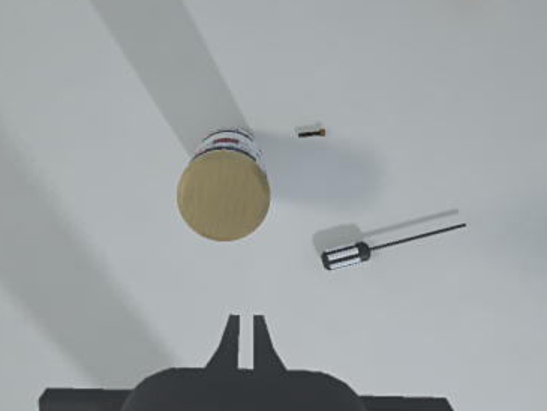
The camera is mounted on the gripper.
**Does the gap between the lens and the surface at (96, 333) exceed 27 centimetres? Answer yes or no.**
Yes.

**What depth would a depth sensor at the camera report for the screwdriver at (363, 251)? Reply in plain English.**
Depth: 41.0 centimetres.

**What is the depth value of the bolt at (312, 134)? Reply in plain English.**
Estimated at 39.5 centimetres.

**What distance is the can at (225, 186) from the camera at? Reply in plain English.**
It's about 27.0 centimetres away.

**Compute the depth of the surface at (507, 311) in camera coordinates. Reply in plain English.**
Its depth is about 45.1 centimetres.

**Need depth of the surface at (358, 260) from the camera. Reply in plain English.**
It's roughly 41.1 centimetres from the lens.

